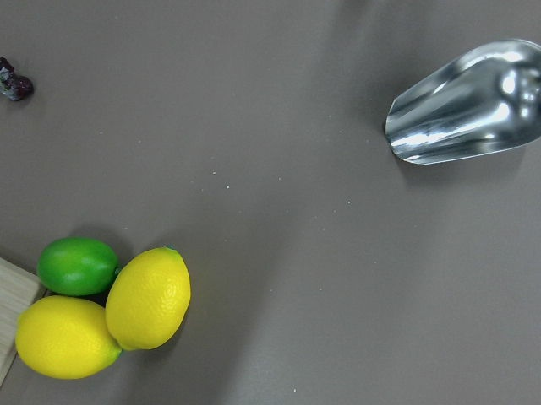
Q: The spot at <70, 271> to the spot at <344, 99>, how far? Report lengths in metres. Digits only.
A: 0.297
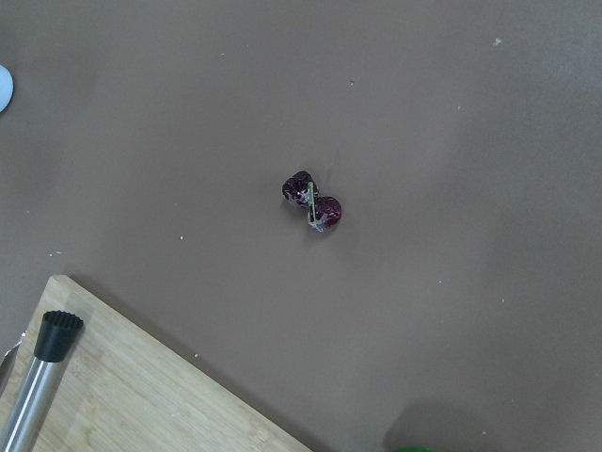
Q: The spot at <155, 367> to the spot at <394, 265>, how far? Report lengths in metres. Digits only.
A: 0.212
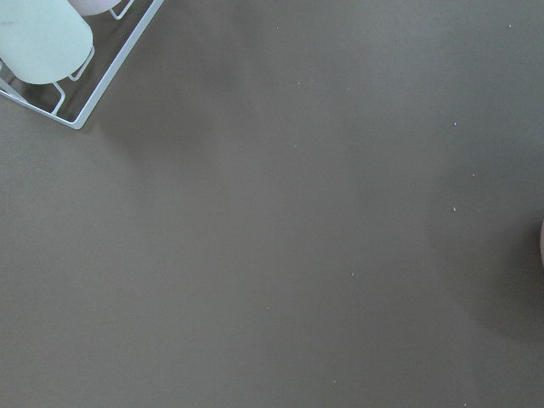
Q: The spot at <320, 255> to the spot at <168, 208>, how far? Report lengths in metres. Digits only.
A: 0.158
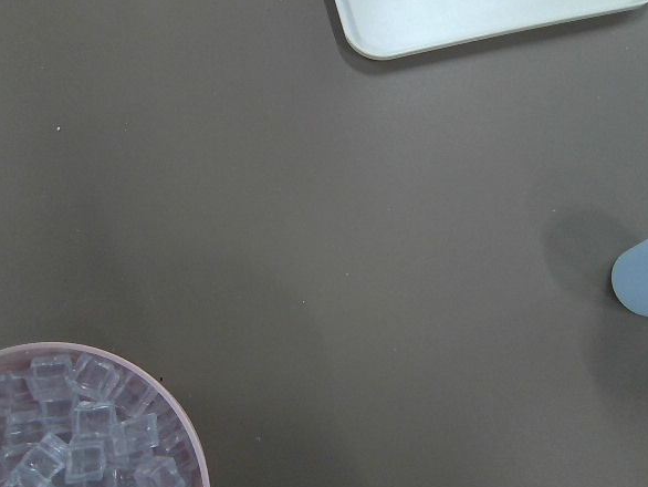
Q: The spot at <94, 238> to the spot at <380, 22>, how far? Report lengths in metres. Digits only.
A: 0.313
